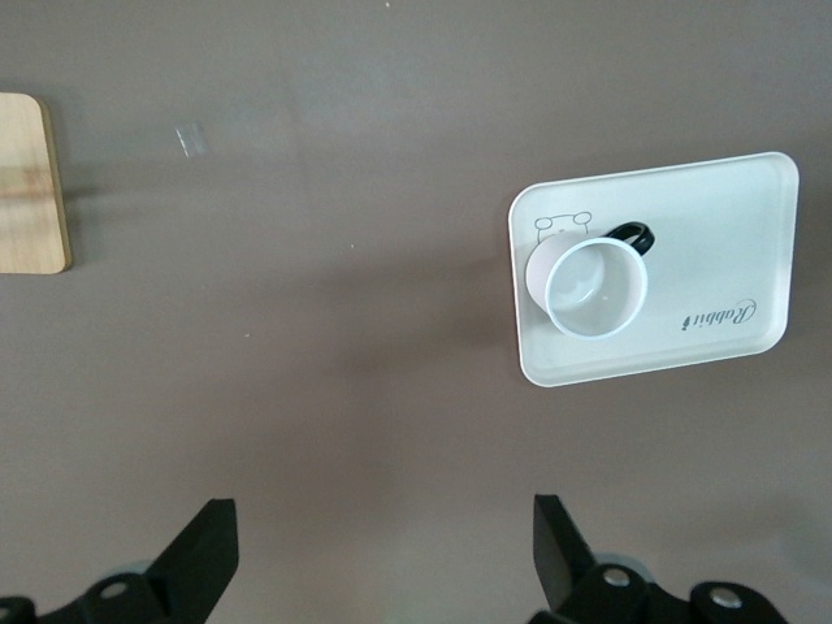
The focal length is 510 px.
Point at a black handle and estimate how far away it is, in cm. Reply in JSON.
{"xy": [633, 230], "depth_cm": 49.3}
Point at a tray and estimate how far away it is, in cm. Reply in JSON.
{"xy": [720, 215], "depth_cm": 52.6}
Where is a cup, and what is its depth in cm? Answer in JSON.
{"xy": [588, 282], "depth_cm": 53.6}
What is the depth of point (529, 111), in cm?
48.2
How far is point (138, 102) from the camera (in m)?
0.451
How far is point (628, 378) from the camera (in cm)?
57.1
